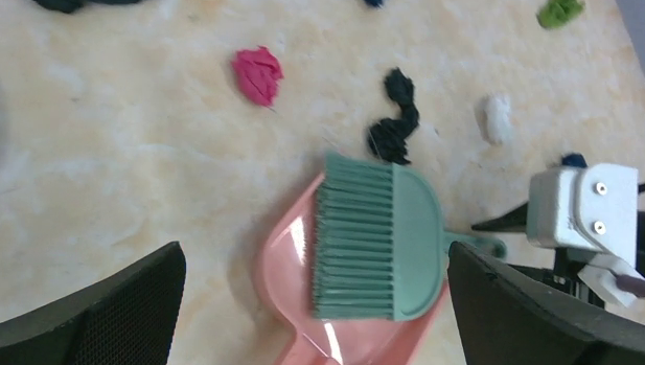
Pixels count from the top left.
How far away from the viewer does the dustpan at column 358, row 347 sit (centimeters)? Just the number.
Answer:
33.1
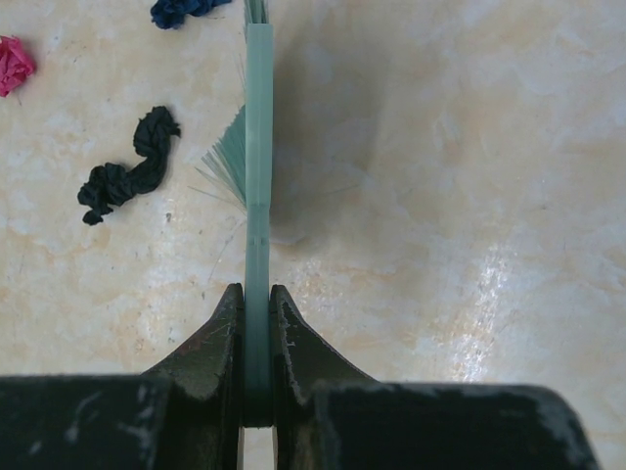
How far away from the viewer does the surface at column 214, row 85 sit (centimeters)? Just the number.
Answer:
26.0
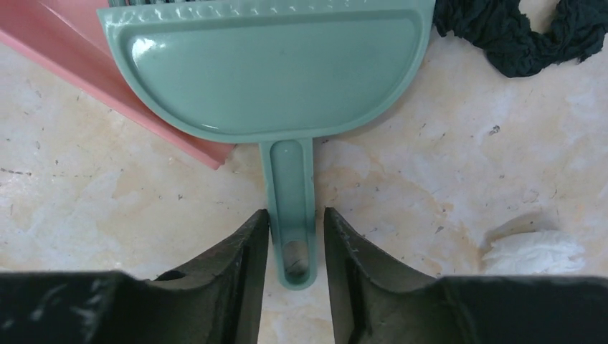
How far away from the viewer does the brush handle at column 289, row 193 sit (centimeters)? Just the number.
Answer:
14.2
